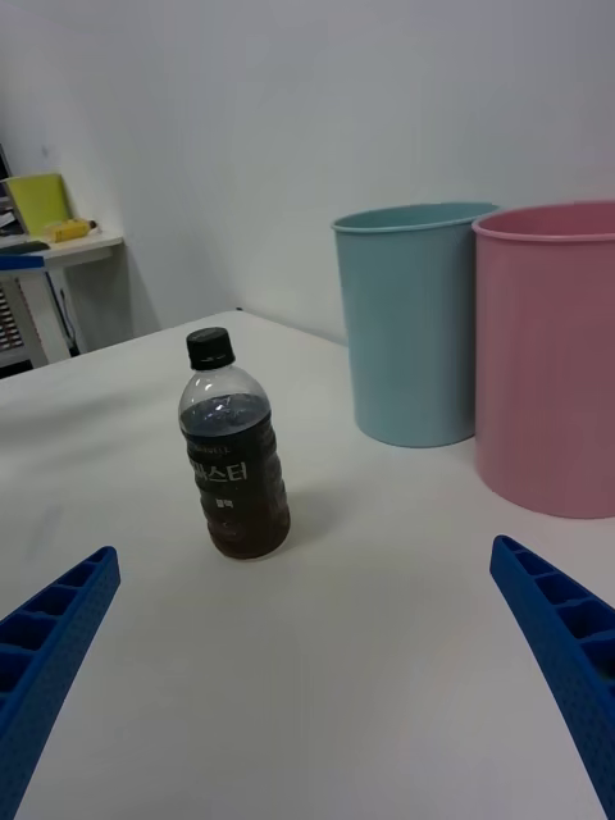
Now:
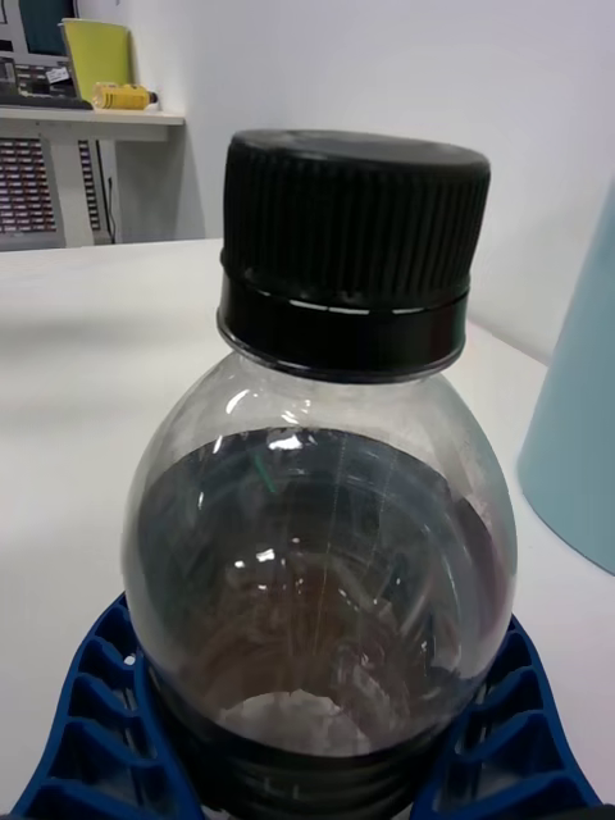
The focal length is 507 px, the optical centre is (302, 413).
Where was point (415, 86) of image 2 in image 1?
[273, 210]
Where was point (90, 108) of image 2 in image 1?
[46, 247]
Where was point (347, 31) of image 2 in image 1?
[226, 179]
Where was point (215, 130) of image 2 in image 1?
[149, 244]
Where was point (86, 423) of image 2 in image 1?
[126, 446]
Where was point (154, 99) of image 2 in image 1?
[93, 225]
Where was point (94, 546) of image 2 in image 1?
[150, 489]
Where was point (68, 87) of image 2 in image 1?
[15, 226]
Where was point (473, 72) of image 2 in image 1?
[301, 202]
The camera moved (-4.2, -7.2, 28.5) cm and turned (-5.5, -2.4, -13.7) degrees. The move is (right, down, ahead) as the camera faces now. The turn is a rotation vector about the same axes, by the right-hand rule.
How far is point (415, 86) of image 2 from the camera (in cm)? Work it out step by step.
Same point in image 1: (273, 210)
Lens distortion: too large to triangulate
Estimated depth ~ 53.3 cm
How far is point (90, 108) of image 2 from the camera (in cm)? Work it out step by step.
Same point in image 1: (46, 247)
Lens distortion: too large to triangulate
Estimated depth ~ 125.2 cm
